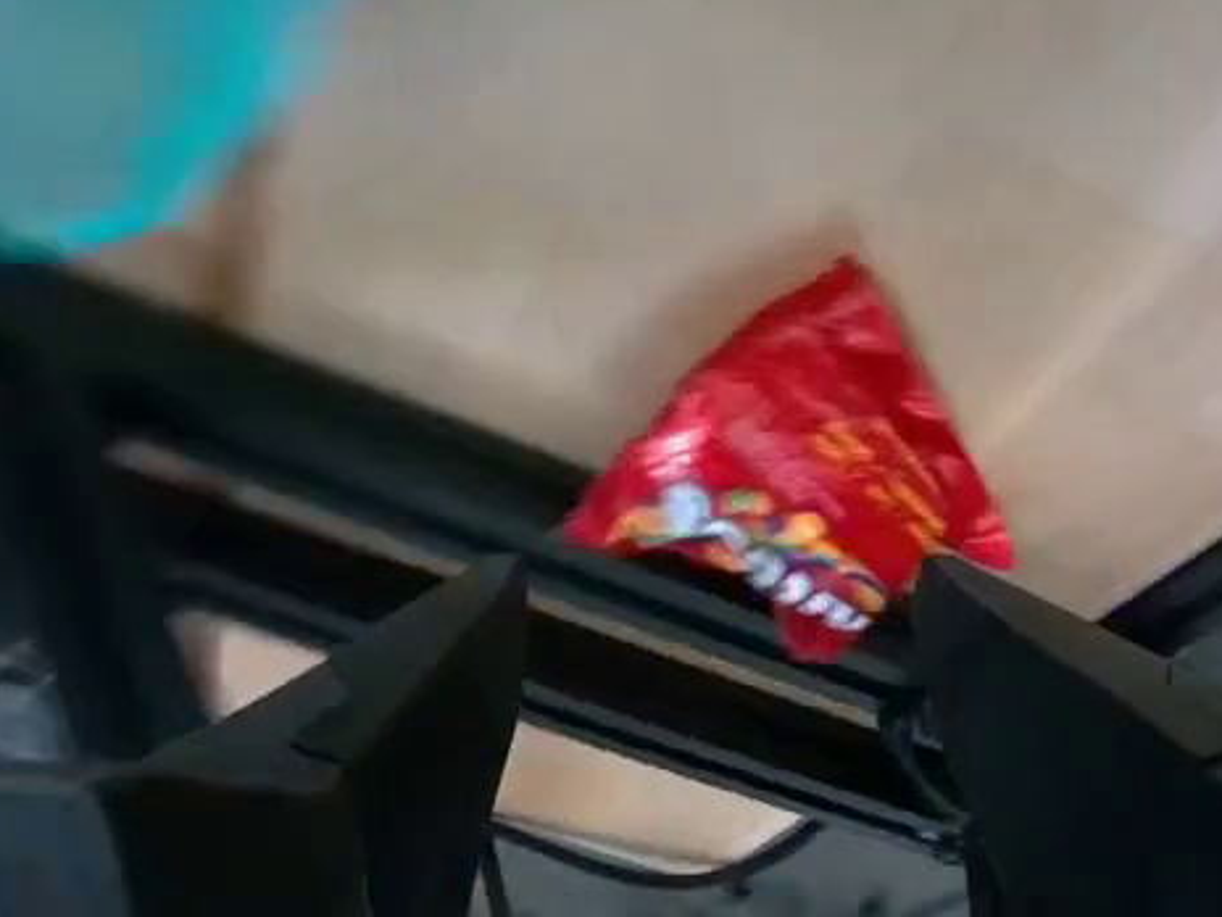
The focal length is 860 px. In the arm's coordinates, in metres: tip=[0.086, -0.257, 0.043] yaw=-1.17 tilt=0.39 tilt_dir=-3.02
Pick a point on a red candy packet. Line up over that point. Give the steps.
Red candy packet: at (796, 478)
Going straight down, the gripper lands at: (743, 418)
Gap right in the picture ≈ 0.010 m
Gap up in the picture ≈ -0.012 m
Picture right, in the arm's axes = (cos(yaw), sin(yaw)) = (cos(-1.17), sin(-1.17)) = (0.390, -0.921)
Picture up, in the arm's axes = (-sin(yaw), cos(yaw)) = (0.921, 0.390)
Move = gap right × picture right + gap up × picture up = 0.010 × (0.390, -0.921) + (-0.012) × (0.921, 0.390) = (-0.007, -0.014) m
New position = tip + move = (0.086, -0.257) + (-0.007, -0.014) = (0.079, -0.271) m
Length of the move = √((-0.007)² + (-0.014)²) = 0.016 m
Lined up before the move (within 0.02 m)? 0.016 < 0.02, so yes
